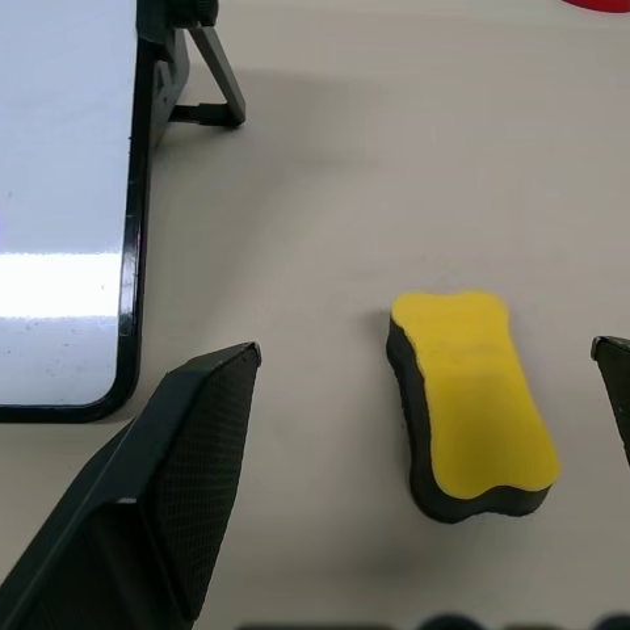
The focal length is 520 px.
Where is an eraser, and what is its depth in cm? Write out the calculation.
Pixel: (470, 404)
Edges: (405, 415), (529, 393)
Apparent size = √((529 − 405)² + (415 − 393)²) = 126 px
Physical size ≈ 3.7 cm
Distance from the camera = focal length × physical size ÷ apparent size = 520 × 3.7 ÷ 126 = 15.3 cm
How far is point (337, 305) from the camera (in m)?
0.201
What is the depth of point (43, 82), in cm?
15.8
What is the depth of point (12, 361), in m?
0.149
